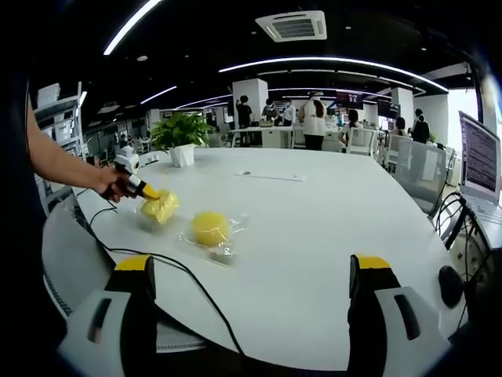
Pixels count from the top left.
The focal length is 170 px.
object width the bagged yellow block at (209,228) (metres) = 0.08
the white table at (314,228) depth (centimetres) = 35
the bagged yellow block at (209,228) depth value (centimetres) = 31
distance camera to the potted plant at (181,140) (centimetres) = 85
